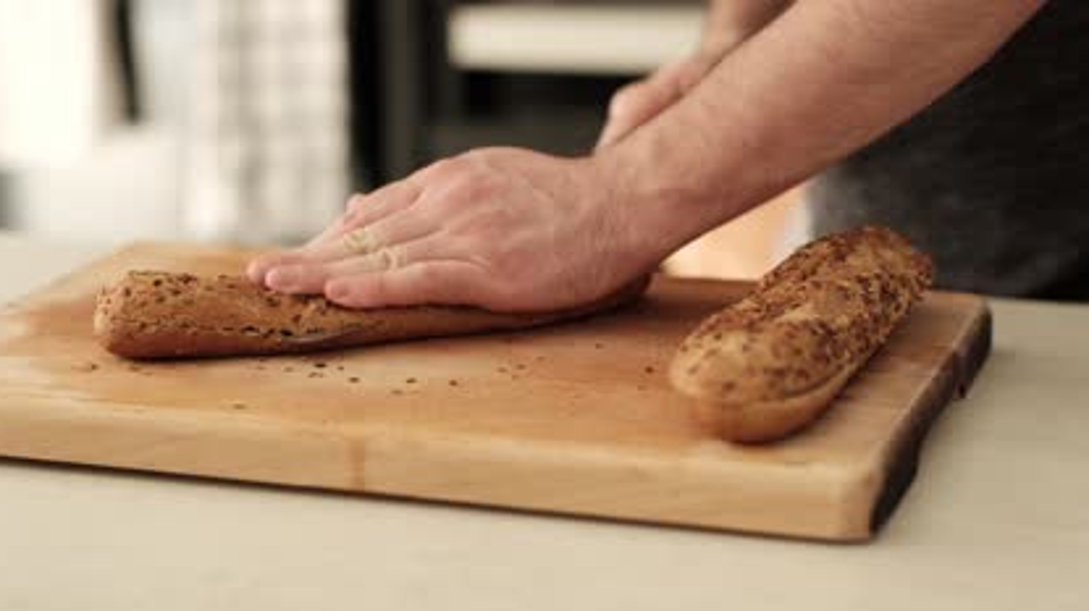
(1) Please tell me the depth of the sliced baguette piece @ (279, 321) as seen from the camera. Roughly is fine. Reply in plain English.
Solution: Roughly 1.4 metres.
